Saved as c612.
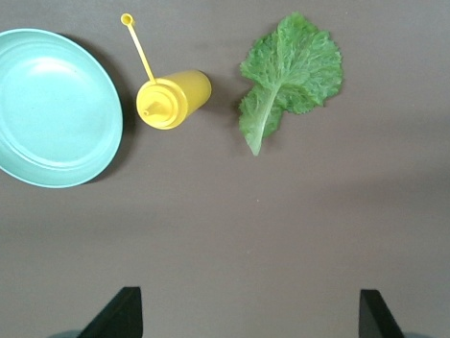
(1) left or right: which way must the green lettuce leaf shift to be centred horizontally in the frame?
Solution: Left
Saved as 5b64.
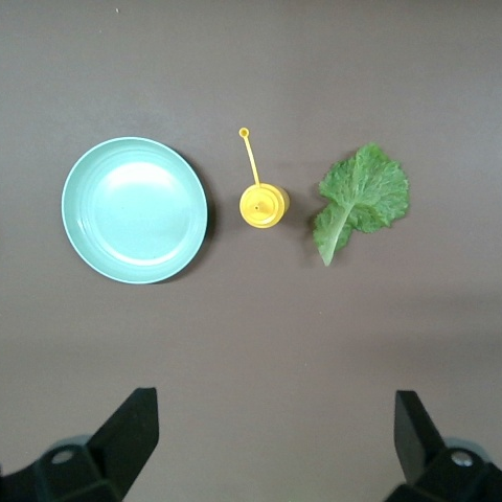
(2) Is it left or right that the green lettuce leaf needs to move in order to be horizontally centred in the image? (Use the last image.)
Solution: Left
